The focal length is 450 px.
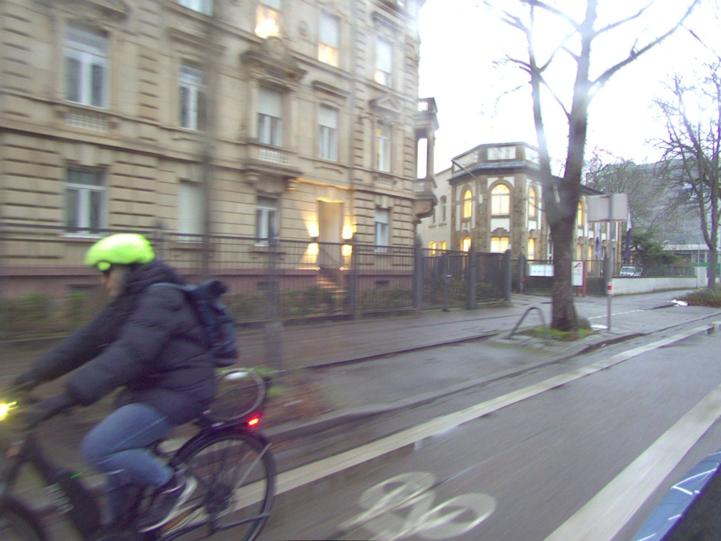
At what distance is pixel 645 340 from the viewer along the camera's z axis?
1065 centimetres

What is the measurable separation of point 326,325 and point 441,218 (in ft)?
93.4

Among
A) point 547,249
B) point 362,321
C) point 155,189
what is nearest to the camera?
point 362,321

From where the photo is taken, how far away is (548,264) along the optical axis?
27.1 meters

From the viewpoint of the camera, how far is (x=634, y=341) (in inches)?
413

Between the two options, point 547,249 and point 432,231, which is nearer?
point 547,249

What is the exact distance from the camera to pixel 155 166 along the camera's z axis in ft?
44.5

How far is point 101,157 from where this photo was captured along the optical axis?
12401mm

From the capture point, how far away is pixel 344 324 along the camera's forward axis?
34.9ft

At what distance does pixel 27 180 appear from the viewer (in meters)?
11.2

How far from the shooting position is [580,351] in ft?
29.5

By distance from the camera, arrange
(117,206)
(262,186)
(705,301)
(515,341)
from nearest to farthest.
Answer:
1. (515,341)
2. (117,206)
3. (262,186)
4. (705,301)

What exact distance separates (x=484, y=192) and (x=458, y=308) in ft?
58.4

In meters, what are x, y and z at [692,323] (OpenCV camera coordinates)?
(10.01, 1.55, 14.31)

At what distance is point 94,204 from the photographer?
49.0 feet

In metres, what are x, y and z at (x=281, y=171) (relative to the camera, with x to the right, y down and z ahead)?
(-2.94, -3.54, 16.53)

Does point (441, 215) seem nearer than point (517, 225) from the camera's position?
No

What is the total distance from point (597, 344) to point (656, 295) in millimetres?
19543

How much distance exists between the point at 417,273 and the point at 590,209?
4.83 m

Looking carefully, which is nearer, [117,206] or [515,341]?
[515,341]

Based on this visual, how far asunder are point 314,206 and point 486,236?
1665cm

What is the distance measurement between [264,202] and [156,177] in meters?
4.35

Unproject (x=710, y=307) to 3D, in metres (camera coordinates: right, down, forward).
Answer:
(15.33, 1.55, 20.84)
